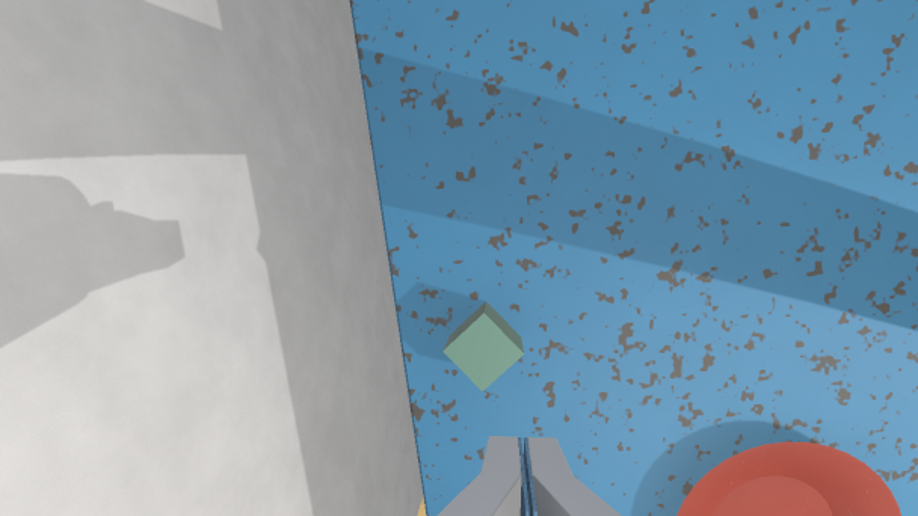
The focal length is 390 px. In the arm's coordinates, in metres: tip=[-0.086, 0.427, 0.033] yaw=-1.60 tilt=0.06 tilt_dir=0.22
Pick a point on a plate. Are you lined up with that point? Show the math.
Plate: pixel (790, 500)
Where the gripper would land: (511, 355)
Gap right in the picture ≈ 0.190 m
Gap up in the picture ≈ -0.104 m
Picture right, in the arm's axes = (cos(yaw), sin(yaw)) = (cos(-1.60), sin(-1.60)) = (-0.029, -1.000)
Picture up, in the arm's axes = (-sin(yaw), cos(yaw)) = (1.000, -0.029)
Move = gap right · picture right + gap up · picture up = 0.190 · (-0.029, -1.000) + (-0.104) · (1.000, -0.029) = (-0.110, -0.187) m
New position = tip + move = (-0.086, 0.427) + (-0.110, -0.187) = (-0.196, 0.240) m
Length of the move = √((-0.110)² + (-0.187)²) = 0.217 m
Lined up (within 0.02 m)? 0.217 ≥ 0.02, so no
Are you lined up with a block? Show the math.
Block: pixel (483, 346)
Where the gripper would land: (511, 355)
Gap right in the picture ≈ -0.016 m
Gap up in the picture ≈ 0.005 m
Picture right, in the arm's axes = (cos(yaw), sin(yaw)) = (cos(-1.60), sin(-1.60)) = (-0.029, -1.000)
Picture up, in the arm's axes = (-sin(yaw), cos(yaw)) = (1.000, -0.029)
Move = gap right · picture right + gap up · picture up = -0.016 · (-0.029, -1.000) + 0.005 · (1.000, -0.029) = (0.005, 0.016) m
New position = tip + move = (-0.086, 0.427) + (0.005, 0.016) = (-0.081, 0.443) m
Length of the move = √(0.005² + 0.016²) = 0.017 m
Lined up (within 0.02 m)? 0.017 < 0.02, so yes
